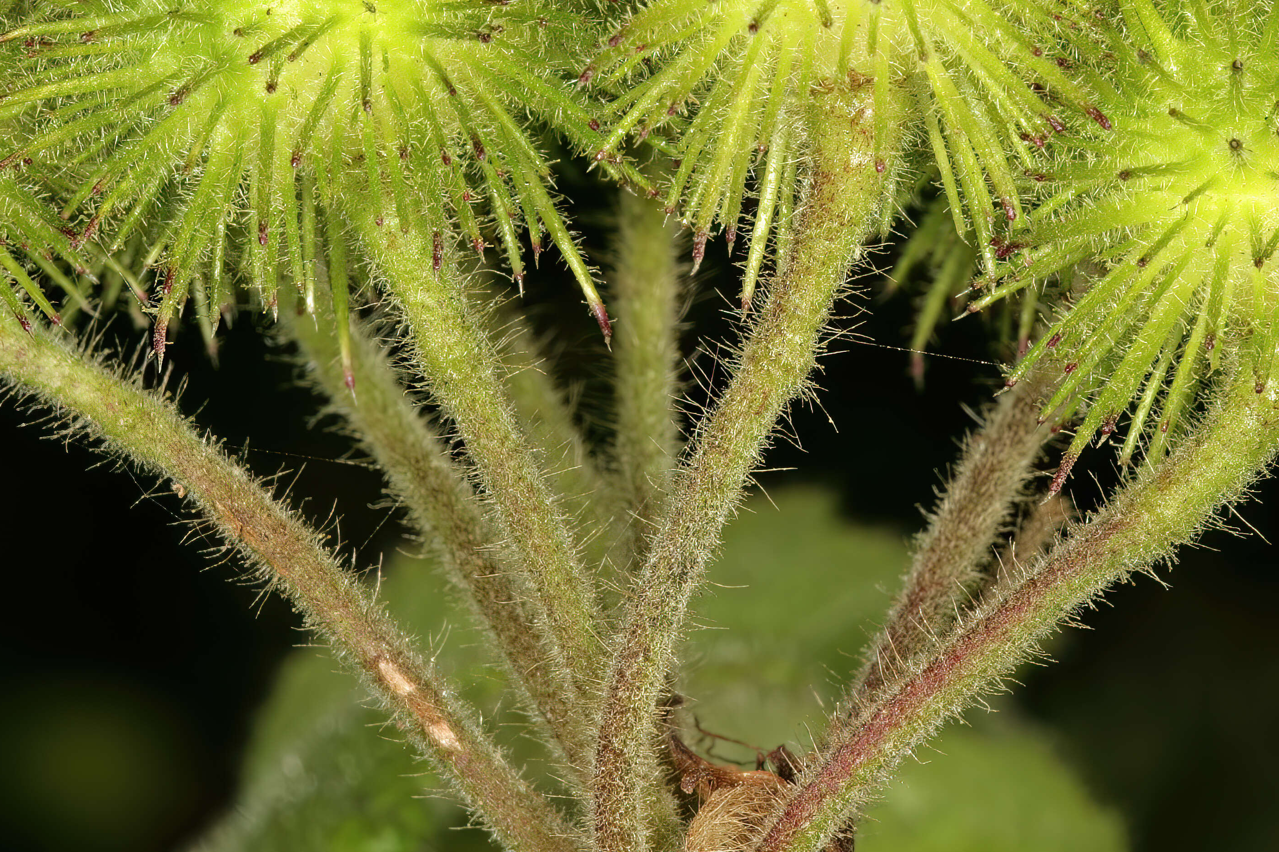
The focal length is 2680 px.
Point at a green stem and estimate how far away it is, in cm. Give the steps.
Pixel: (495, 458)
Endpoints: (396, 222), (586, 753)
Apparent size = sqrt((586 - 396)^2 + (753 - 222)^2) = 564 px
Actual size: about 2.1 cm
Distance from the camera = focal length * actual size / apparent size = 2680 * 2.1 / 564 = 10.0 cm
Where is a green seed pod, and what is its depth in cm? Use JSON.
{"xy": [298, 2], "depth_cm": 8.7}
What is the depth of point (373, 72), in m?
0.088
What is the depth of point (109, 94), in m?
0.089
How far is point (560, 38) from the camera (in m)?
0.092
